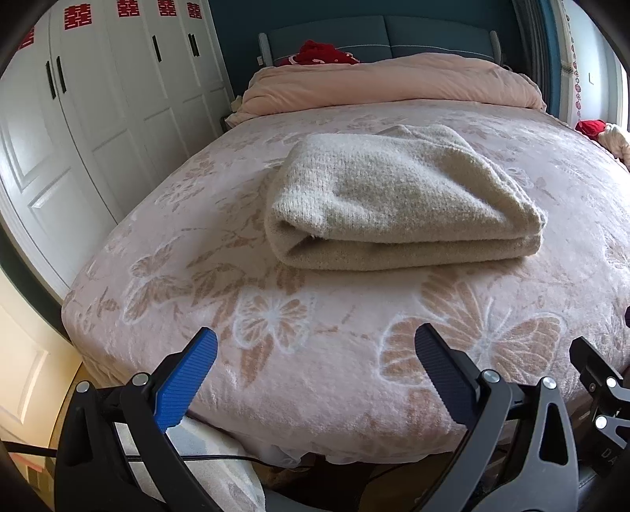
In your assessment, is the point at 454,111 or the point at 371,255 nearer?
the point at 371,255

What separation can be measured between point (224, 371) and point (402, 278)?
0.149 metres

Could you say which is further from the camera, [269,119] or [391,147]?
[269,119]

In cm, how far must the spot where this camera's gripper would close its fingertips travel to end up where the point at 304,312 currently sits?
4.5

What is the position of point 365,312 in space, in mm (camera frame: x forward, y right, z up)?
(165, 36, -38)

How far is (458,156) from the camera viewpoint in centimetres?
18.6

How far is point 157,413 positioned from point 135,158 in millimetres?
1358

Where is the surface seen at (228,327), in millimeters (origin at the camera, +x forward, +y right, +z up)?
(176, -67, -54)

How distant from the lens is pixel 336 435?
12.2 centimetres

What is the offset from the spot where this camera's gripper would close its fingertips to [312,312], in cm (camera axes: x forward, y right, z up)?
(4.3, -0.1, -0.5)

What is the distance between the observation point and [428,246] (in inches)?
6.67

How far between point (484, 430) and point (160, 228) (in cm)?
40.7

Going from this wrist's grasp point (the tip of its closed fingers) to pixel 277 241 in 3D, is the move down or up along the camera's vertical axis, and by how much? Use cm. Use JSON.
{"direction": "up", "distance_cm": 4.7}

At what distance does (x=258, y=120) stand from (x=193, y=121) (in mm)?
872

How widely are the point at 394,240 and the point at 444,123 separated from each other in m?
0.548

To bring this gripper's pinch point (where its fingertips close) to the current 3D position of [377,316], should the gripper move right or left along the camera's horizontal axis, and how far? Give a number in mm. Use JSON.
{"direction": "right", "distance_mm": 44}

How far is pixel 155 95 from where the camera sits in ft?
3.129

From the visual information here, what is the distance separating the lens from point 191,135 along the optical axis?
1343 mm

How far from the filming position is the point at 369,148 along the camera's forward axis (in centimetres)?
20.8

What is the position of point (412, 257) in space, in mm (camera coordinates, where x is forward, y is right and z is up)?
(174, 75, 0)

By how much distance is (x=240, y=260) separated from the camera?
229 millimetres

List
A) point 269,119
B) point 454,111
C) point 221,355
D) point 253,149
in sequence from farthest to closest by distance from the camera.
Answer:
point 269,119 → point 454,111 → point 253,149 → point 221,355

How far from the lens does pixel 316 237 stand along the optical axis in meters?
0.189

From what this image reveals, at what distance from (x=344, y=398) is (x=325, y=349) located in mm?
36

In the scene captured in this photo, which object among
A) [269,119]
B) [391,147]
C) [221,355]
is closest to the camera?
[221,355]

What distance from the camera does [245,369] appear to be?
152mm

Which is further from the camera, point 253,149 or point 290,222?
point 253,149
